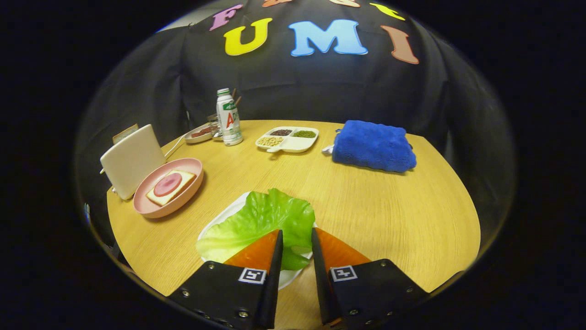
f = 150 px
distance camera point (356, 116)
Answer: Somewhere near 0.634 m.
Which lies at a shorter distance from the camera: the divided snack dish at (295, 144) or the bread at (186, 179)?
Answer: The nearer one is the bread.
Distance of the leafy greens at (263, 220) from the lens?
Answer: 0.155 m, roughly.
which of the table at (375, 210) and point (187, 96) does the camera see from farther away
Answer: Looks like point (187, 96).
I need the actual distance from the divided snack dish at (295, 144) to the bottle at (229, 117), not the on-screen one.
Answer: approx 0.226 m
